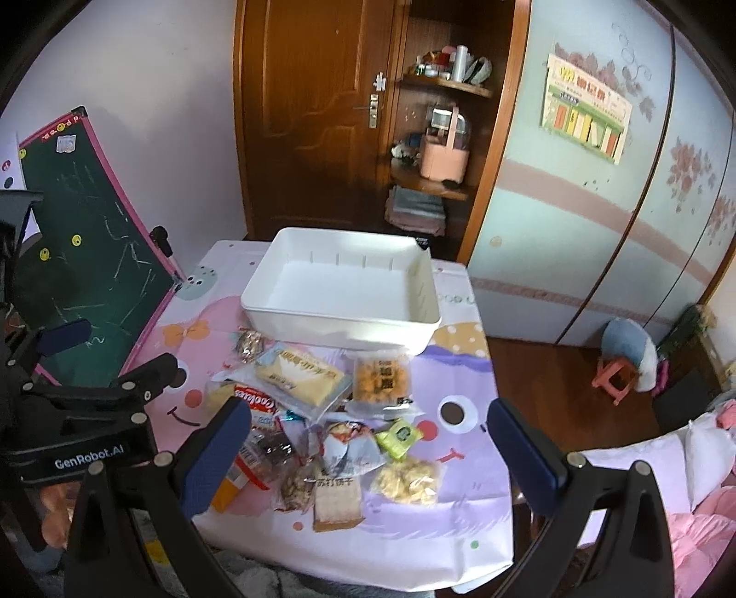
Pixel column 198, row 184 lies at roughly 110.9 cm from the camera.
The estimated depth of the green sweet packet seen at column 398, row 437 from the camera is 33.9 cm.
From where the picture was taken, pixel column 539, row 236 is about 96.0 cm away.
The distance from the camera to pixel column 471, row 277 is 115.1 cm.
Comparing how far pixel column 431, row 448 and pixel column 284, row 173 are from the camera, the nearer is pixel column 431, row 448.
The green sweet packet seen at column 398, row 437 and pixel column 431, row 448 are 6.4 cm apart.
The camera's distance to pixel column 157, row 442 comes out to 31.1 cm.
